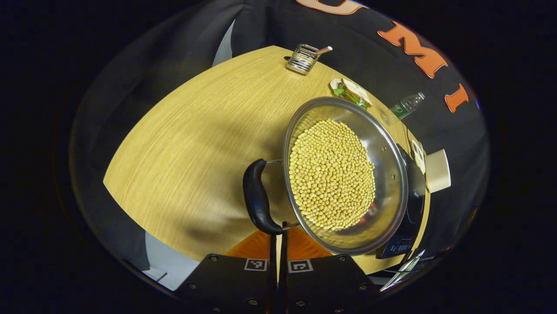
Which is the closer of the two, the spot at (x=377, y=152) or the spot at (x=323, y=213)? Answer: spot at (x=323, y=213)
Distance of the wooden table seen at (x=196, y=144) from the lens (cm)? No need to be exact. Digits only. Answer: 16
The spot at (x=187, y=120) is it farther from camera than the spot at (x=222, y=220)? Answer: yes
